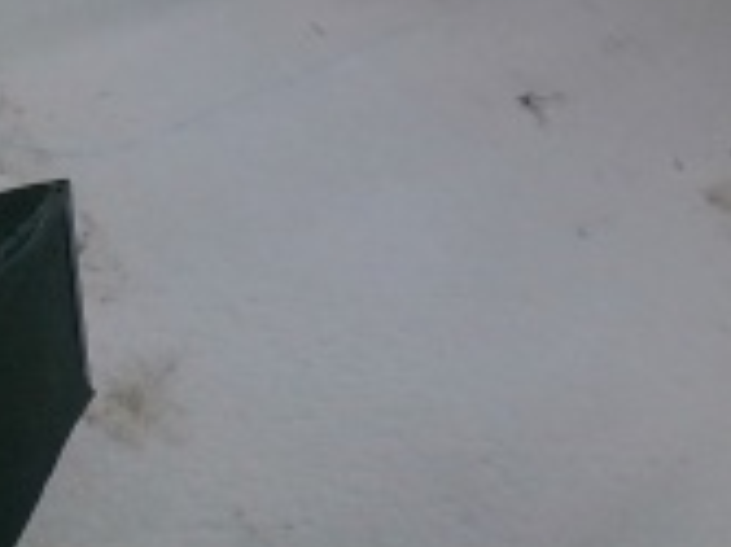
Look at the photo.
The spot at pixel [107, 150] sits 20.9cm from the camera.
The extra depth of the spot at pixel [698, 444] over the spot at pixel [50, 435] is 8.5cm.
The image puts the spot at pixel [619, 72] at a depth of 25.3cm.
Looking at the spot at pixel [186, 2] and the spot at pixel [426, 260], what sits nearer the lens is the spot at pixel [426, 260].
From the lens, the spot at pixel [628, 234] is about 21.4cm away.
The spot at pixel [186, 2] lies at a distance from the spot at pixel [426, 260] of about 10.3cm.
